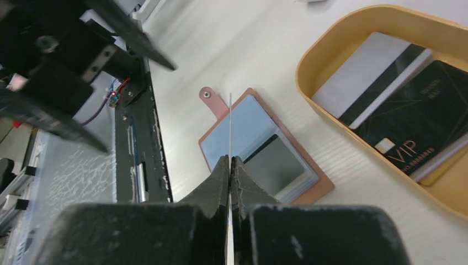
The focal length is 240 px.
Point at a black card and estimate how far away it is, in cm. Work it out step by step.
Location: (416, 123)
Edge pixels: (400, 88), (447, 146)
Apparent size = √((447 - 400)² + (146 - 88)²) = 75 px
Actual size ≈ 5.4 cm
Distance from the camera = focal length × actual size / apparent size = 240 × 5.4 / 75 = 17.3 cm
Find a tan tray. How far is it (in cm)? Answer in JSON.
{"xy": [432, 32], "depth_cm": 17.9}
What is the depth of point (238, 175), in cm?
10.7
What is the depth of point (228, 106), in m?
0.324
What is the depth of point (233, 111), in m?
0.303
